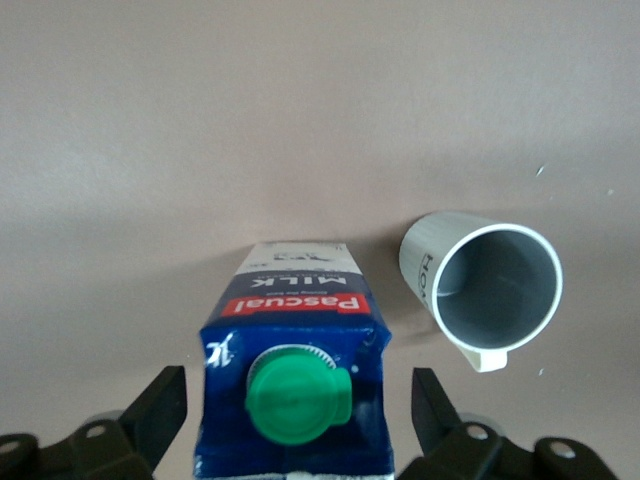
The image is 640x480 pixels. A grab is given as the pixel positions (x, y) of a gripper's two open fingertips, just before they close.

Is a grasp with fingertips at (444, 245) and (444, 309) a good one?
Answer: No

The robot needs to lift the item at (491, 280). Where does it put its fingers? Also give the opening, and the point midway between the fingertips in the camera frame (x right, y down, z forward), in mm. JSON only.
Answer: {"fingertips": [[443, 339], [445, 212]], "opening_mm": 90, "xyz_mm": [83, 23, 264]}

